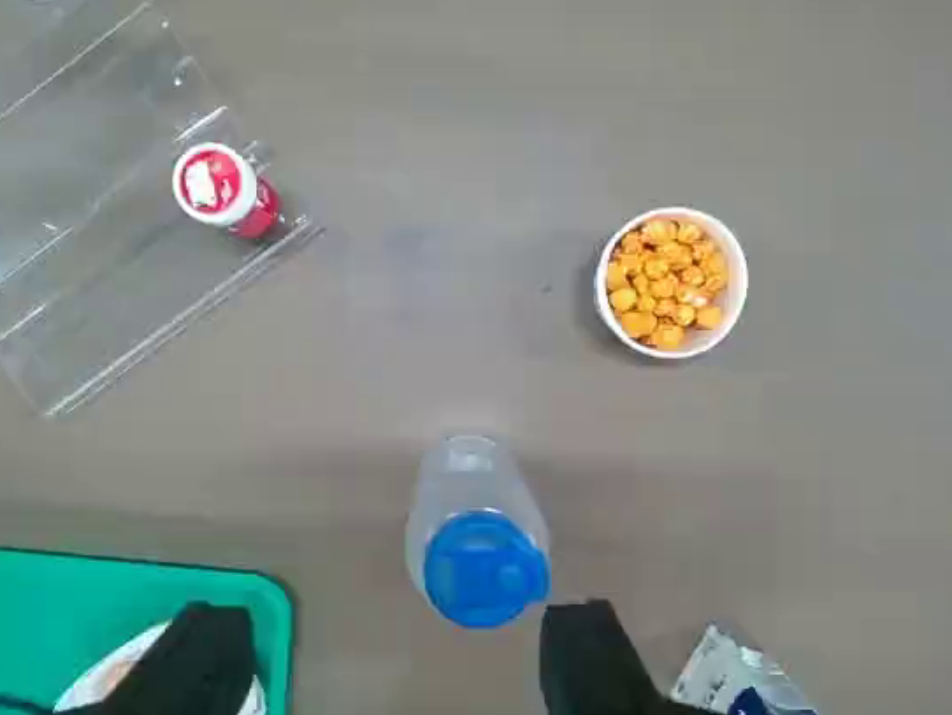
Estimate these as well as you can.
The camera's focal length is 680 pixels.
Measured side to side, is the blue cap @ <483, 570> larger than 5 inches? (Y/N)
N
